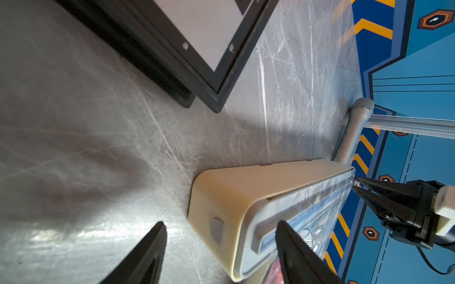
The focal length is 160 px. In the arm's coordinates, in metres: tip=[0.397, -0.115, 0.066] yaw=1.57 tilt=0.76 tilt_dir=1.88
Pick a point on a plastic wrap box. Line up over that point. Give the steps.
Plastic wrap box: pixel (246, 186)
Spot straight below the gripper: (182, 193)
Gap right in the picture ≈ 0.029 m
Gap up in the picture ≈ 0.013 m
Picture right, in the arm's axes = (cos(yaw), sin(yaw)) = (cos(1.57), sin(1.57)) = (0.001, 1.000)
Picture up, in the arm's axes = (-sin(yaw), cos(yaw)) = (-1.000, 0.001)
Move = gap right × picture right + gap up × picture up = 0.029 × (0.001, 1.000) + 0.013 × (-1.000, 0.001) = (-0.013, 0.029) m
Target = tip + move = (0.397, -0.115) + (-0.013, 0.029) = (0.384, -0.086) m
Length of the move = √((-0.013)² + 0.029²) = 0.032 m
Lined up to begin with (within 0.02 m)? 0.032 ≥ 0.02, so no
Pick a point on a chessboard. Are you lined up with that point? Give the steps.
Chessboard: pixel (196, 37)
Spot straight below the gripper: (182, 193)
Gap right in the picture ≈ -0.006 m, after correcting for the viewing angle (in raw pixels, the point is right of the landing spot)
Gap up in the picture ≈ 0.097 m
Picture right, in the arm's axes = (cos(yaw), sin(yaw)) = (cos(1.57), sin(1.57)) = (0.001, 1.000)
Picture up, in the arm's axes = (-sin(yaw), cos(yaw)) = (-1.000, 0.001)
Move = gap right × picture right + gap up × picture up = -0.006 × (0.001, 1.000) + 0.097 × (-1.000, 0.001) = (-0.097, -0.006) m
Target = tip + move = (0.397, -0.115) + (-0.097, -0.006) = (0.300, -0.121) m
Length of the move = √((-0.097)² + (-0.006)²) = 0.097 m
Lined up (within 0.02 m)? 0.097 ≥ 0.02, so no
